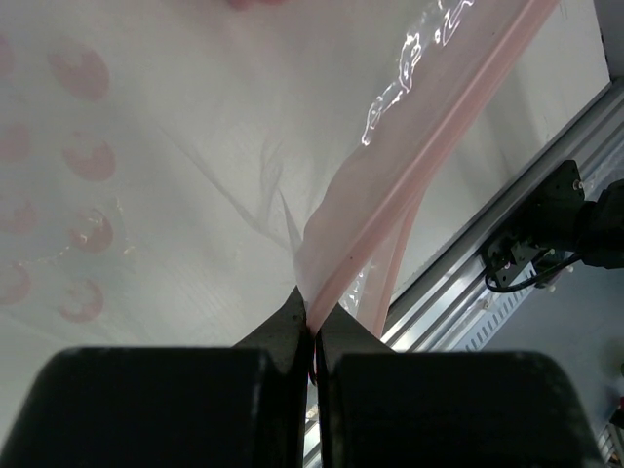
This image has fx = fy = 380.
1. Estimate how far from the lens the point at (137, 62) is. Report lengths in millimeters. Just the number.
266
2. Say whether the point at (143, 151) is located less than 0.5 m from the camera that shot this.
Yes.
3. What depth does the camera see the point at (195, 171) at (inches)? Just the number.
11.5
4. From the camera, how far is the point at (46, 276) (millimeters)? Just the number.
256
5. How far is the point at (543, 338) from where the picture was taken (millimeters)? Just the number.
541
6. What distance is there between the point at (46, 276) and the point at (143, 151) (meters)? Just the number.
0.108
